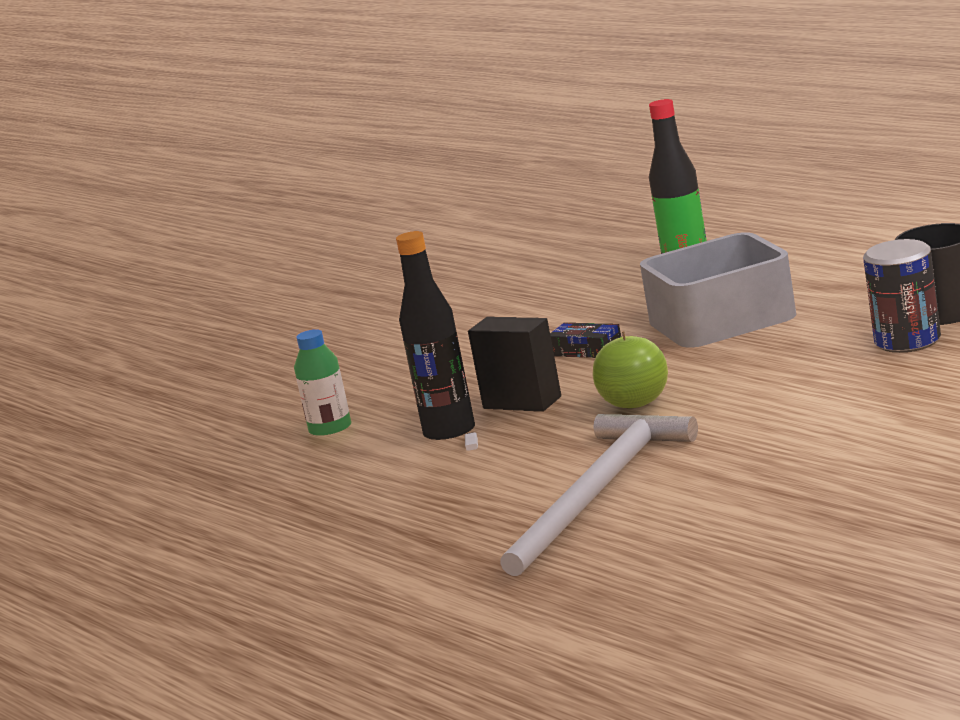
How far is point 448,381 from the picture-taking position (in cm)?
240.1

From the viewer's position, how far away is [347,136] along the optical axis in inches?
150.87

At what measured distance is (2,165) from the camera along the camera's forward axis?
4124mm

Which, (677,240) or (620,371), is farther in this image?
(677,240)

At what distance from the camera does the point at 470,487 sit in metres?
2.28

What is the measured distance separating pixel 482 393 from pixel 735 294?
323 mm

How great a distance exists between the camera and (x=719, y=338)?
2.55 metres

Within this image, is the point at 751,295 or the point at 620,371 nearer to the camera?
the point at 620,371

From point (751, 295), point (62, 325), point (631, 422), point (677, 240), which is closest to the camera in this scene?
point (631, 422)

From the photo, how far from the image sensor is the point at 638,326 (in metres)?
2.65

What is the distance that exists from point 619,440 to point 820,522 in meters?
0.28

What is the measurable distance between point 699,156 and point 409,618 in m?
1.44

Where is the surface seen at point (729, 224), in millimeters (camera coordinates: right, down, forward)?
(340, -184, 2958)

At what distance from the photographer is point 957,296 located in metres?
2.46

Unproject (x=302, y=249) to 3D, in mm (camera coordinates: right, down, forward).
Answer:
(-263, -164, 3226)

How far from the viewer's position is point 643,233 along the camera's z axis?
9.815ft

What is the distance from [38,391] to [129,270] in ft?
1.60
